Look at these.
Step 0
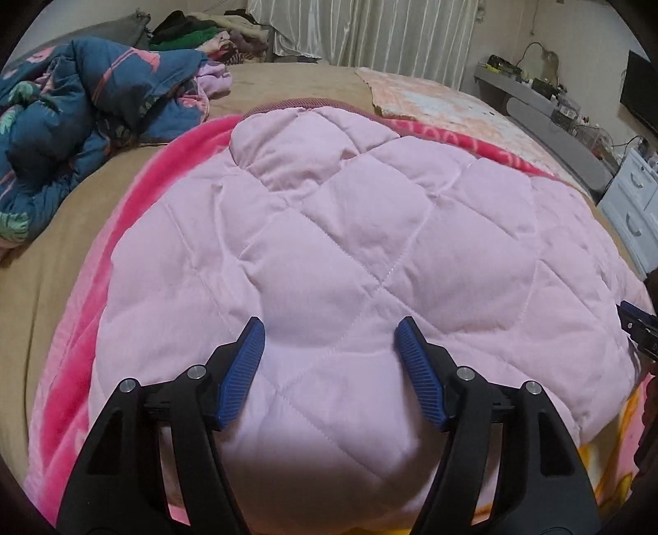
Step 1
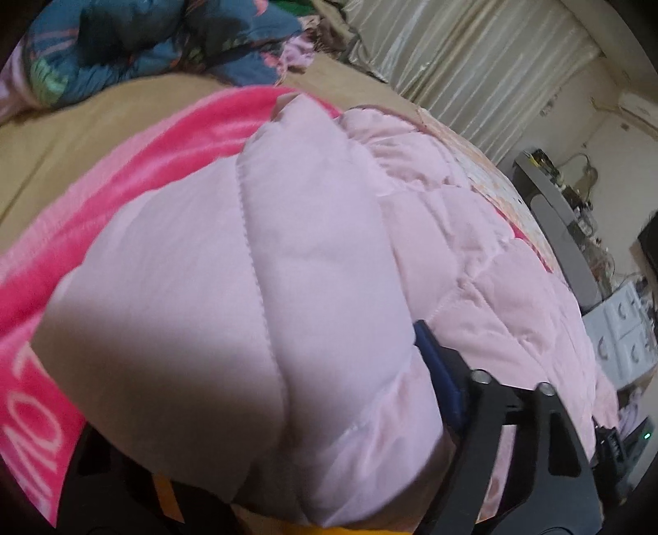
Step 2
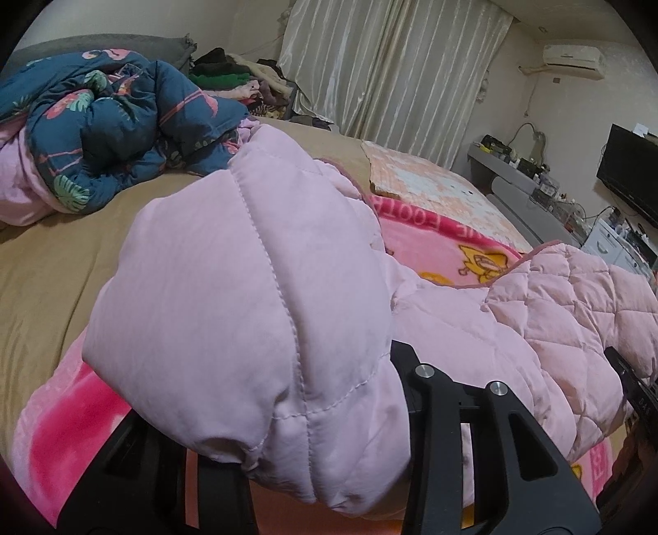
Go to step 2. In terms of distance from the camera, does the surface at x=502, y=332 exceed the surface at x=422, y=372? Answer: yep
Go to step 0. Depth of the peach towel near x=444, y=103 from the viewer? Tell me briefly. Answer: Close to 73.6cm.
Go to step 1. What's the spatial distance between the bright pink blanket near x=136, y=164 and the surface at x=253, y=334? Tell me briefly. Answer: It's about 23.4cm.
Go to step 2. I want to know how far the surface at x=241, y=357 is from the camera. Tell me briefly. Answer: It's 4.7cm away.
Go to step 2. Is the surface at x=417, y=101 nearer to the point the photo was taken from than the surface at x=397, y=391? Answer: nope
